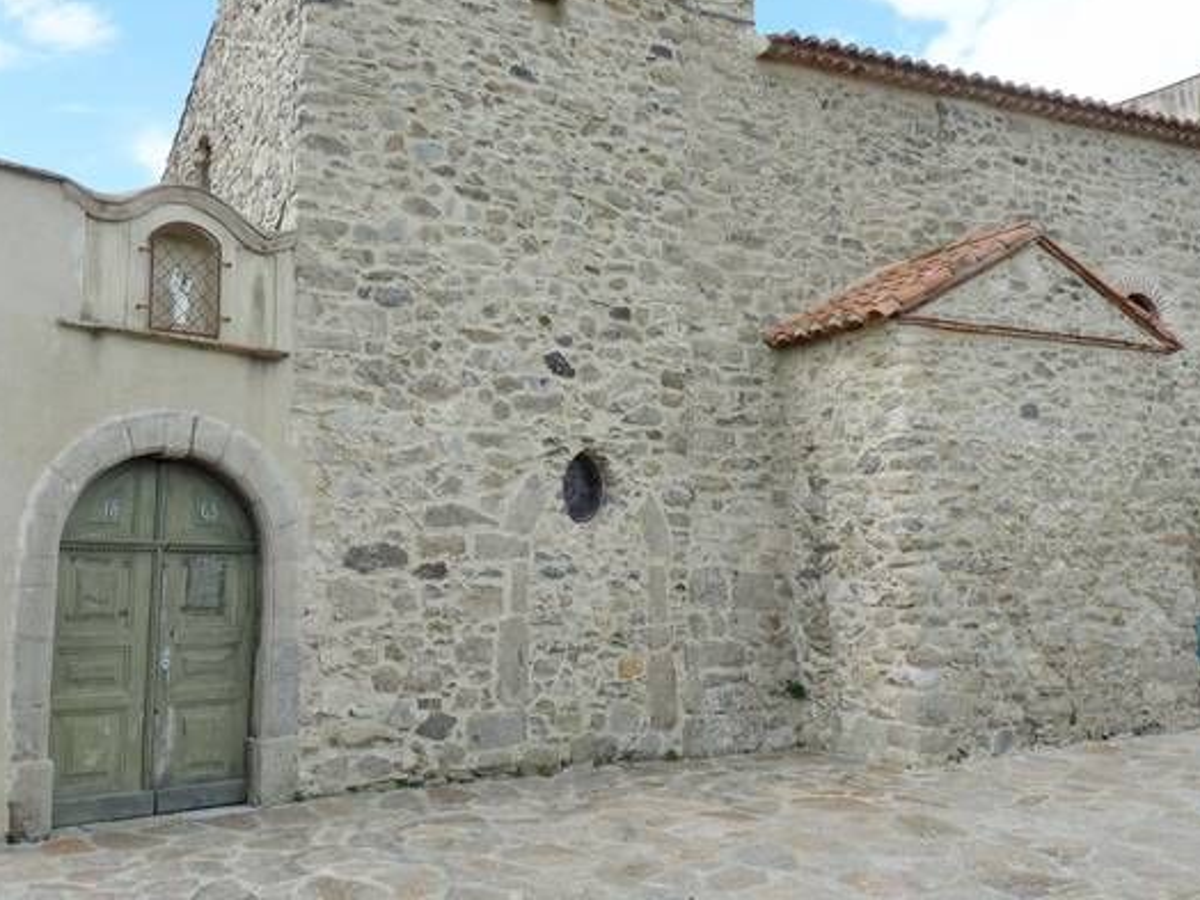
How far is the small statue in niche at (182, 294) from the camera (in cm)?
663.3
